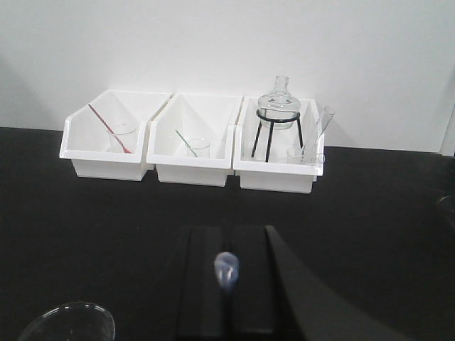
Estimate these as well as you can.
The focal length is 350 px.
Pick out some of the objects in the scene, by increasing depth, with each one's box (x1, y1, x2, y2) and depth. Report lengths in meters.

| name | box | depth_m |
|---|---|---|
| clear glass beaker | [18, 302, 115, 341] | 0.304 |
| white plastic bin | [233, 97, 324, 193] | 0.608 |
| clear glass bottle | [258, 75, 301, 130] | 0.616 |
| white plastic bin | [60, 90, 171, 181] | 0.680 |
| clear glass beaker | [186, 138, 210, 158] | 0.702 |
| clear glass beaker | [107, 123, 137, 153] | 0.710 |
| white plastic bin | [146, 94, 242, 186] | 0.793 |

